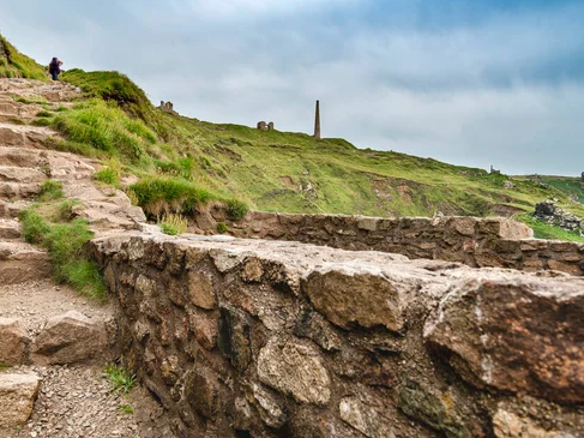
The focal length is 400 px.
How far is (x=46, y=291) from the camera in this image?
3905mm

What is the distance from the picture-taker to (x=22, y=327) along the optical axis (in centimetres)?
304

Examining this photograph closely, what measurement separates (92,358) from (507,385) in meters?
3.06

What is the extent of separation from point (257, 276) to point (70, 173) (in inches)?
230

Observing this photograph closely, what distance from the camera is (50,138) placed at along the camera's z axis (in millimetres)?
7455

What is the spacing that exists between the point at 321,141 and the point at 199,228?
115 ft

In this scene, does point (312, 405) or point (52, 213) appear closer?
point (312, 405)

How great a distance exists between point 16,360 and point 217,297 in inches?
75.3

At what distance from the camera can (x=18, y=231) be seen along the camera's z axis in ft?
15.2

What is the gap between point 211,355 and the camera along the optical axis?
2261mm

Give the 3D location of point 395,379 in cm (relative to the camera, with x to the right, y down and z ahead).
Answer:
(35, 55, 141)

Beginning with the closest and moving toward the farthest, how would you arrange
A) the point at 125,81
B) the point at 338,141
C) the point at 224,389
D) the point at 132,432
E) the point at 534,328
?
the point at 534,328 < the point at 224,389 < the point at 132,432 < the point at 125,81 < the point at 338,141

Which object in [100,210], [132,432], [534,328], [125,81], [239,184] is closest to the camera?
[534,328]

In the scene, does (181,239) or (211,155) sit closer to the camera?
(181,239)

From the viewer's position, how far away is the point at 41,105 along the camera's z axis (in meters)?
9.80

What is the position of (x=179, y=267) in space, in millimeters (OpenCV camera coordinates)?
(-714, 303, 2518)

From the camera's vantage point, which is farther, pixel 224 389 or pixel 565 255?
pixel 565 255

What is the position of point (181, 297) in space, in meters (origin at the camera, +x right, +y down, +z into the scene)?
(-0.70, 0.49, 2.51)

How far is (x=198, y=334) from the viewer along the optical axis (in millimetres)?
2342

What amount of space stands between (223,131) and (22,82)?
17577 millimetres

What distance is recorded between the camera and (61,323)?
3.09 metres

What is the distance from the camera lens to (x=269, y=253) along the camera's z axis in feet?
6.70

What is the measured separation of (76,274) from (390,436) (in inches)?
139
